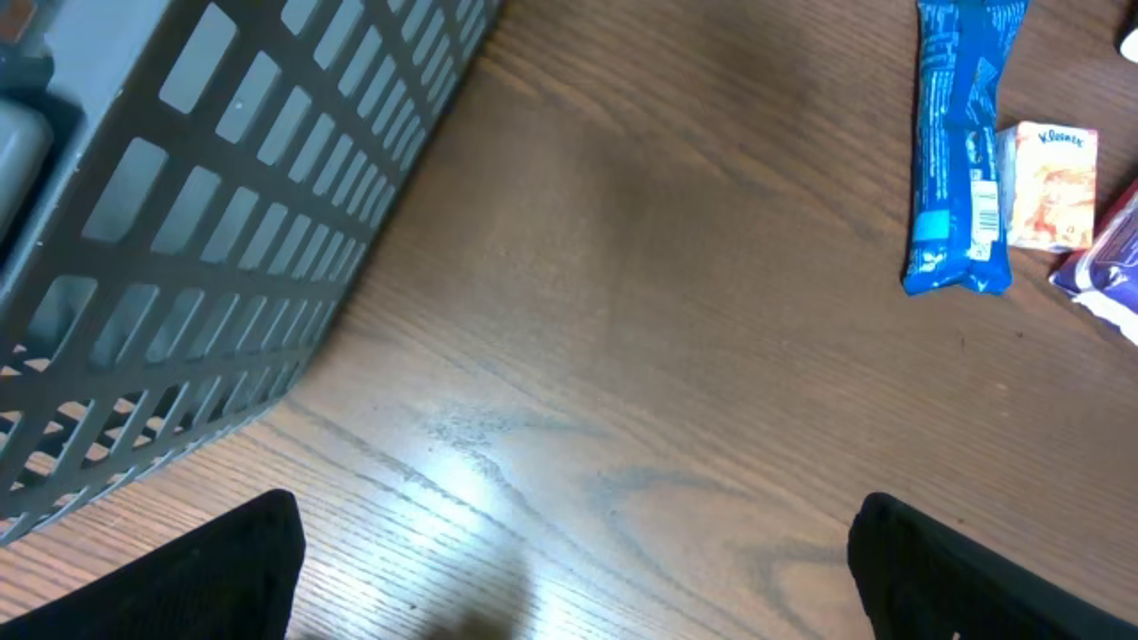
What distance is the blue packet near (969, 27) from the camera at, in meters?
0.358 m

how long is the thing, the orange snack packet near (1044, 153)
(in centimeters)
7.7 cm

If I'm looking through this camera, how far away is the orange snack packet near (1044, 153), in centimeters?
35.2 cm

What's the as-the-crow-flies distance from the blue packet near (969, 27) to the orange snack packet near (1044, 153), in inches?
3.6 in

